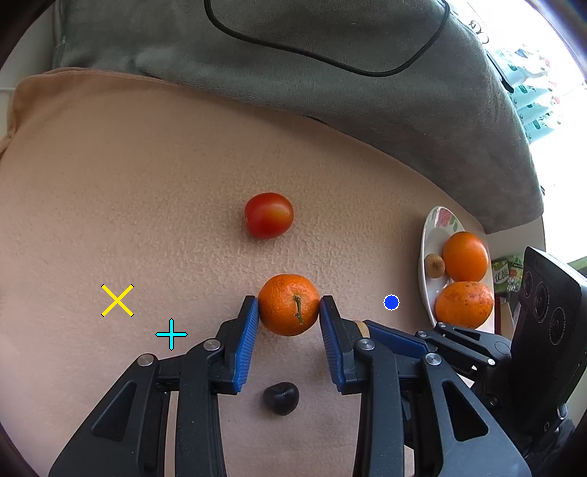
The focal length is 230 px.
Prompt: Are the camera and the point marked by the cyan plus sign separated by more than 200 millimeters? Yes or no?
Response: no

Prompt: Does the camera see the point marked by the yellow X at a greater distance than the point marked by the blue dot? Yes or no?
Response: no

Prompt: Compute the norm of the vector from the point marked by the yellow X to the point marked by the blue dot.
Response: ~222 millimeters

